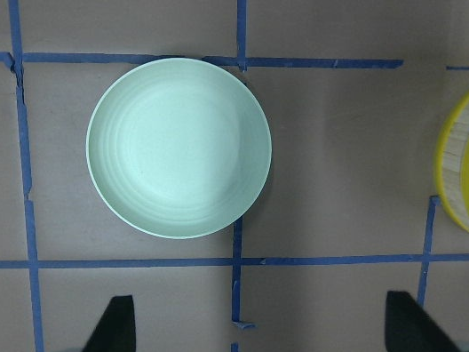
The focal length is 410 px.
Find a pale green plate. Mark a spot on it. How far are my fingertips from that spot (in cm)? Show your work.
Where the fingertips would meet: at (257, 305), depth ≈ 16.0 cm
Pale green plate: at (180, 149), depth ≈ 47.2 cm
Forward = object depth - fingertip depth = 47.2 - 16.0 = 31.2 cm
Right of the fingertips ≈ -6.4 cm
Down from the fingertips ≈ -6.7 cm
Straight-line distance = √(forward² + right² + down²) = √(31.2² + (-6.4)² + (-6.7)²) = 32.5 cm
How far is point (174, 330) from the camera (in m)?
0.521
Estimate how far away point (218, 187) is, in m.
0.483
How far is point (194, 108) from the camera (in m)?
0.464
